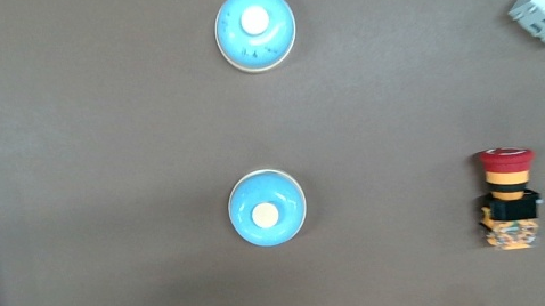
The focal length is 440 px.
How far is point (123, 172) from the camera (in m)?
0.376
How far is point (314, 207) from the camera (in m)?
0.372
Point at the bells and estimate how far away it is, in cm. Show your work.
Location: (255, 29)
Endpoints: (216, 30), (294, 30)
Apparent size = 294 - 216 = 78 px
Real size ≈ 5.9 cm
Distance = focal length · real size / apparent size = 440 · 5.9 / 78 = 33.3 cm
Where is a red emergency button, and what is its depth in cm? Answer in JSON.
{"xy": [507, 200], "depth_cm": 33.9}
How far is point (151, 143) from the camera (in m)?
0.373
